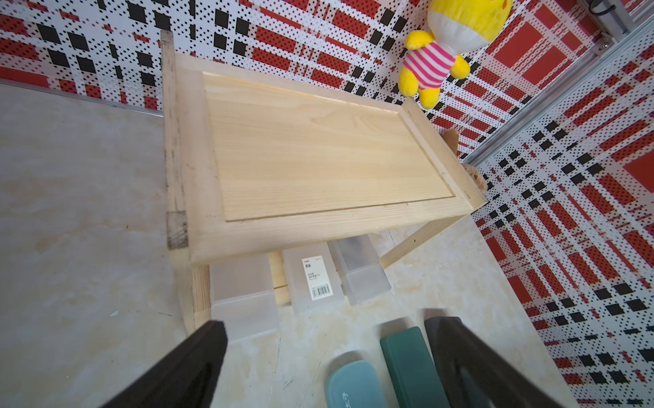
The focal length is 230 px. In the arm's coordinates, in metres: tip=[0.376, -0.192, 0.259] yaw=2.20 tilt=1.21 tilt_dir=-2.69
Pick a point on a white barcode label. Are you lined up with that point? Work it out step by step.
White barcode label: at (314, 264)
Spot straight below the gripper: (241, 380)
Offset right in the picture: about 0.066 m
Offset up in the picture: about 0.128 m
Picture right, in the arm's axes = (cos(yaw), sin(yaw)) = (cos(2.20), sin(2.20)) = (-0.589, 0.808)
Picture up, in the arm's axes = (-sin(yaw), cos(yaw)) = (-0.808, -0.589)
Move = offset right * picture right + offset up * picture up = 0.066 * (-0.589, 0.808) + 0.128 * (-0.808, -0.589) = (-0.142, -0.022) m
Target = tip + move = (0.376, -0.192) + (-0.142, -0.022) = (0.234, -0.214) m
Length of the move = sqrt((-0.142)^2 + (-0.022)^2) = 0.144 m
Lined up (within 0.02 m)? 0.144 >= 0.02, so no
